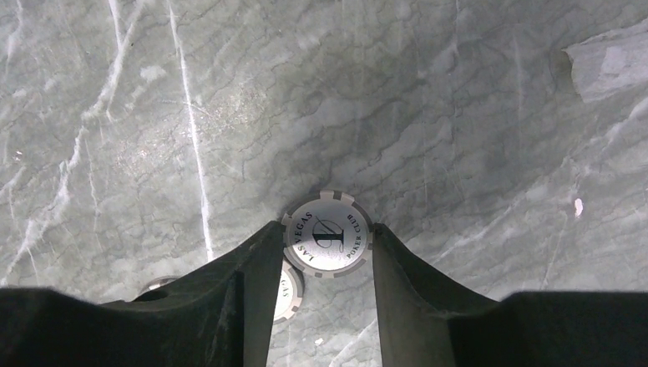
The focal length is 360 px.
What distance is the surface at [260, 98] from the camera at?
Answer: Somewhere near 136 mm.
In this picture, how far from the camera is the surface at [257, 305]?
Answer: Approximately 99 mm.
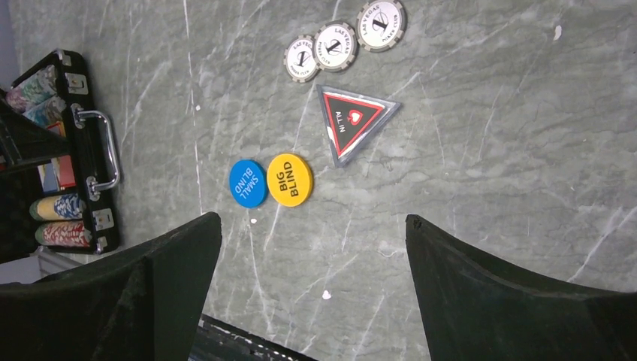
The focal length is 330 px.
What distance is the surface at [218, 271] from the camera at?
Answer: Somewhere near 385 mm.
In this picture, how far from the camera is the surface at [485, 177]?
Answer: Approximately 221 mm.
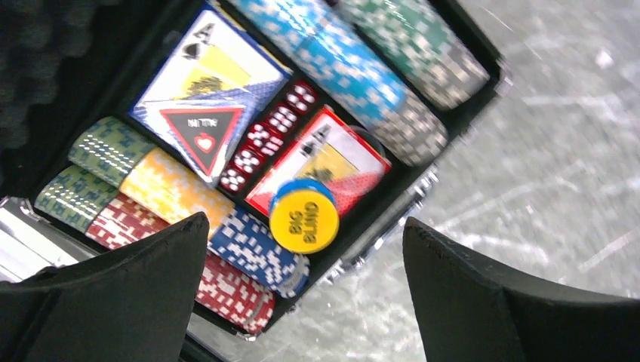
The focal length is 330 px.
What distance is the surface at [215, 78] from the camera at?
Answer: Somewhere near 213 mm.
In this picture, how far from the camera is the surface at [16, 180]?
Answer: Approximately 207 mm.
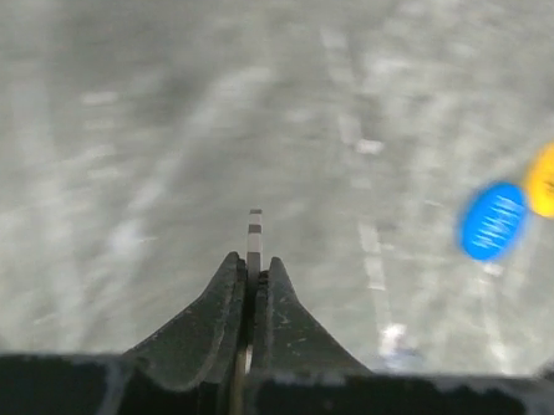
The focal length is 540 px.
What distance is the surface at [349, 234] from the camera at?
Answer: Somewhere near 277 mm.
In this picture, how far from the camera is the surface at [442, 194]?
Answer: Approximately 295 mm.
